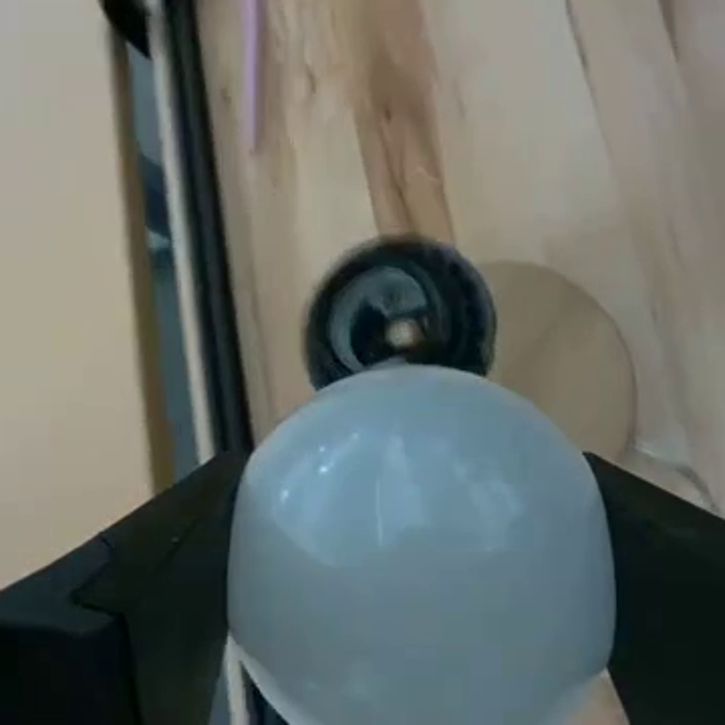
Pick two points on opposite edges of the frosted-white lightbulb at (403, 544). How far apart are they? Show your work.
Real span ≈ 5.0 cm
Edges: (230, 544), (611, 544)
Span in pixels = 611 - 230 = 381 px
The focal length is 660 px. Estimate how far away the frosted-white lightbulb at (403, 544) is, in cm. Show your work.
Depth = focal length * real span / span in pixels = 660 * 5.0 / 381 = 8.7 cm
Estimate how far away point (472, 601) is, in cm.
7.8
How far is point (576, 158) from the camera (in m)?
0.36
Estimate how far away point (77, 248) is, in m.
0.48
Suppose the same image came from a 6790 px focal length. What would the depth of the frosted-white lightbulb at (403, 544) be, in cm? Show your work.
Depth = focal length * real span / span in pixels = 6790 * 5.0 / 381 = 89.1 cm
